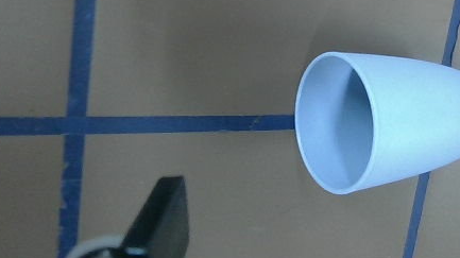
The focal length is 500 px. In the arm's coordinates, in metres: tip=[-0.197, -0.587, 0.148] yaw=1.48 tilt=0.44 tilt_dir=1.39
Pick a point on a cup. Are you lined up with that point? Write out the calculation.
Cup: at (380, 119)
Where the gripper would land: (217, 81)
Error right in the image ≈ 0.062 m
Error up in the image ≈ -0.009 m
Image right, in the arm's axes = (cos(yaw), sin(yaw)) = (cos(1.48), sin(1.48)) = (0.091, 0.996)
Image up, in the arm's axes = (-sin(yaw), cos(yaw)) = (-0.996, 0.091)
Move = error right × image right + error up × image up = 0.062 × (0.091, 0.996) + (-0.009) × (-0.996, 0.091) = (0.015, 0.061) m
Target = tip + move = (-0.197, -0.587) + (0.015, 0.061) = (-0.182, -0.526) m
Distance to move = √(0.015² + 0.061²) = 0.063 m
Lined up (within 0.02 m)? 0.063 ≥ 0.02, so no
